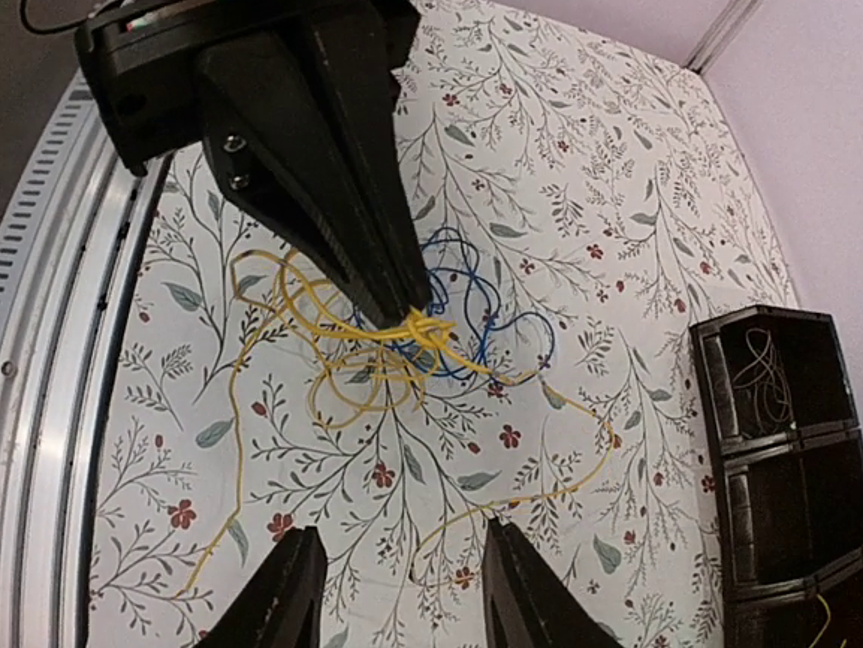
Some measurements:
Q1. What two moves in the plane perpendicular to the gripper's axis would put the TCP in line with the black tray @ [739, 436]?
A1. 28.1 cm to the right, then 16.6 cm down

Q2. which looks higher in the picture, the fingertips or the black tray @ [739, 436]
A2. the black tray @ [739, 436]

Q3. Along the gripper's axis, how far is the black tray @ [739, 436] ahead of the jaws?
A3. 19.1 cm

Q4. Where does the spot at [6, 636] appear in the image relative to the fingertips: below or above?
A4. below

